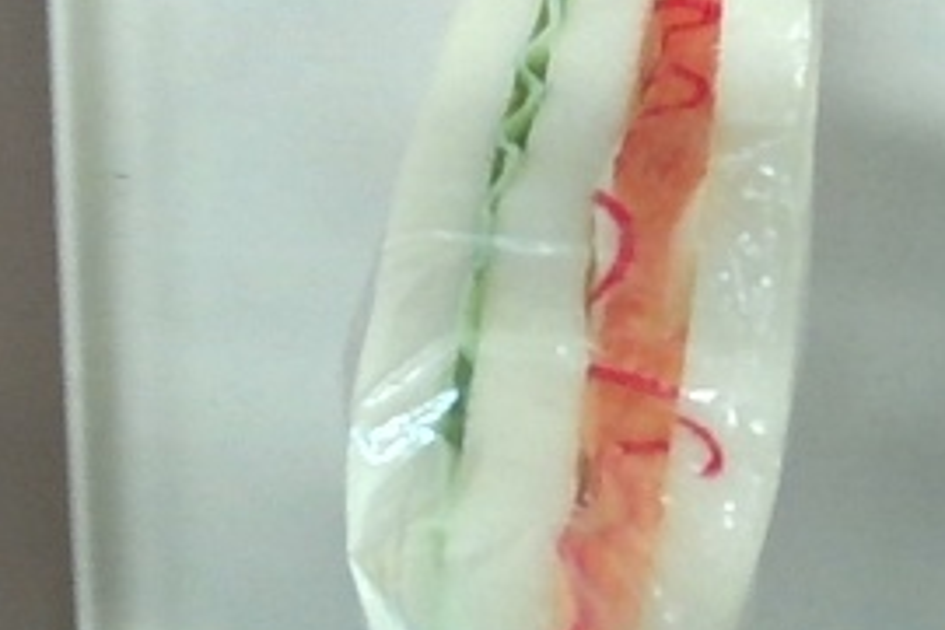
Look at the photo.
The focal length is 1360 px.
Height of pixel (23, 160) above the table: 0 inches
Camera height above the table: 10 inches
